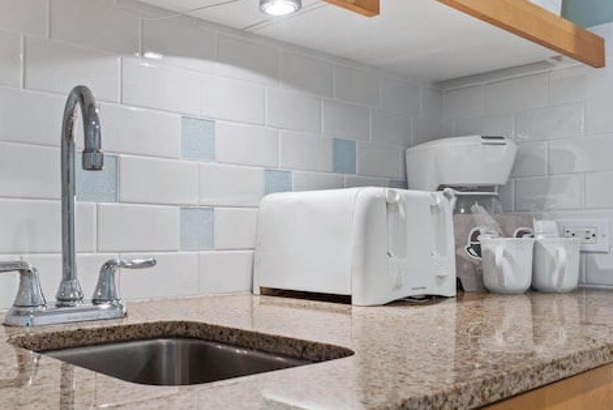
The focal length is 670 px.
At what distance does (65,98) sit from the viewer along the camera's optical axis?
117 centimetres

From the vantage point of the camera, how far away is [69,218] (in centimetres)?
105

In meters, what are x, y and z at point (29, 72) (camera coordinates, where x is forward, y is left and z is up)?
(1.13, 0.48, 0.23)

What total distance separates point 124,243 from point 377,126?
829 millimetres

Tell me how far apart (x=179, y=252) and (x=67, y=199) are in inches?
12.9

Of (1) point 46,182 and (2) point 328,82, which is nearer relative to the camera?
(1) point 46,182

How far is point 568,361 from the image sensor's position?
79 centimetres

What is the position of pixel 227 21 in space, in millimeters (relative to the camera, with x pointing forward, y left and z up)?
(1402, 166, 385)

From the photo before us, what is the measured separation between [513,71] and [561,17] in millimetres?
220

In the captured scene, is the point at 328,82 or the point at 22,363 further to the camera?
the point at 328,82

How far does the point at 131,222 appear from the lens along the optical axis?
126cm

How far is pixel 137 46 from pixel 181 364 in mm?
625

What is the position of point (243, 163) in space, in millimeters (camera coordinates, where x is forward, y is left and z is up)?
(1466, 140, 91)

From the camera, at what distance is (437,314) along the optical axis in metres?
1.17

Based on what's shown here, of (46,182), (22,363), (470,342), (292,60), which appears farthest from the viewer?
(292,60)

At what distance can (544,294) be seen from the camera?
1.56 m

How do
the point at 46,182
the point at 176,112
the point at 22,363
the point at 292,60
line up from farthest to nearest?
1. the point at 292,60
2. the point at 176,112
3. the point at 46,182
4. the point at 22,363

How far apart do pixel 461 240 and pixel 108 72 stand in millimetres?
899

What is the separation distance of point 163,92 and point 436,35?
2.04 ft

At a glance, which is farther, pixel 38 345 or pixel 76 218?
pixel 76 218

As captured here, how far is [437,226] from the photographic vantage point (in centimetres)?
142

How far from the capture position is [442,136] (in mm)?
2027

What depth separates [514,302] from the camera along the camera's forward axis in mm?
1385
